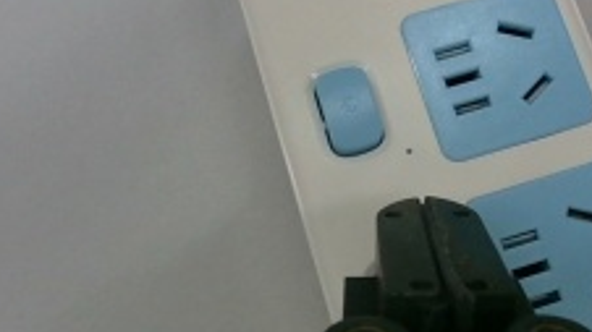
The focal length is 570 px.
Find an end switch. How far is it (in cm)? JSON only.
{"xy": [347, 113], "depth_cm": 12.0}
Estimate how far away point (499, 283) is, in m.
0.071
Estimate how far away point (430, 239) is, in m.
0.085
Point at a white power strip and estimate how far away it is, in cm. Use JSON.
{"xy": [284, 50], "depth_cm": 12.5}
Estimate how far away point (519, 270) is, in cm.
11.5
